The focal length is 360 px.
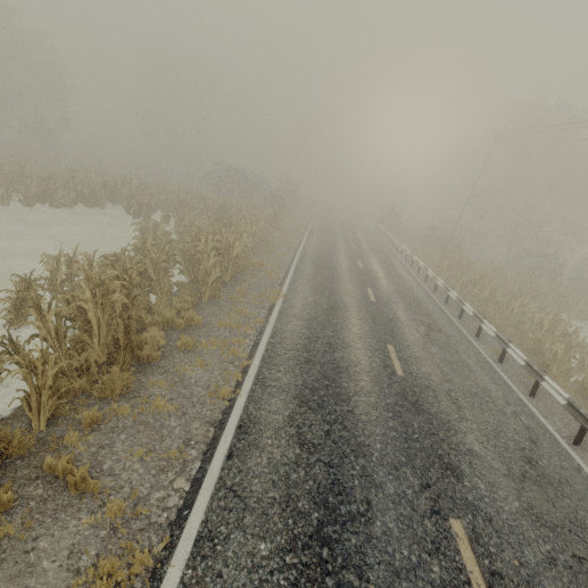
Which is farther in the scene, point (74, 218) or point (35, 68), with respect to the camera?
point (35, 68)

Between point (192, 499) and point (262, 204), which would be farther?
point (262, 204)

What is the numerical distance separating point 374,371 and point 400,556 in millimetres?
4750

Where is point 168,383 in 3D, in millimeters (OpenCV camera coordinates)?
(-2506, 1792, 7537)

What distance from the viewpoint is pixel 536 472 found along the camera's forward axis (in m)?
6.93

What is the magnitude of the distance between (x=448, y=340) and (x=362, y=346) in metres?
4.03

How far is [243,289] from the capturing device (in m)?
13.0

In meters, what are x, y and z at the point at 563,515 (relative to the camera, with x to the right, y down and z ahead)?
(4.48, 3.67, 6.04)

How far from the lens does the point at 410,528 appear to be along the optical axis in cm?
518

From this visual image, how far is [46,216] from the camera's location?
19.4 metres

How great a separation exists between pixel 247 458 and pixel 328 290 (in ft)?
32.0

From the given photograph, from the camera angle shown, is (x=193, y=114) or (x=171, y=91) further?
(x=193, y=114)

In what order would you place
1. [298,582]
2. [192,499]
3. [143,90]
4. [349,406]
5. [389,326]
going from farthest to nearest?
1. [143,90]
2. [389,326]
3. [349,406]
4. [192,499]
5. [298,582]

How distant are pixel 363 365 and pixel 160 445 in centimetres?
521

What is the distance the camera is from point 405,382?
902cm

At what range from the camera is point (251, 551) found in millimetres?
4541

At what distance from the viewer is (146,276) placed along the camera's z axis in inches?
436

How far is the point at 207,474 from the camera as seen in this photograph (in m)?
5.51

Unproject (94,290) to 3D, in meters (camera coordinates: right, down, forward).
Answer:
(-3.82, -0.08, 7.18)

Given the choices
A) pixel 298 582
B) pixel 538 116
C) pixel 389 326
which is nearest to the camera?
pixel 298 582
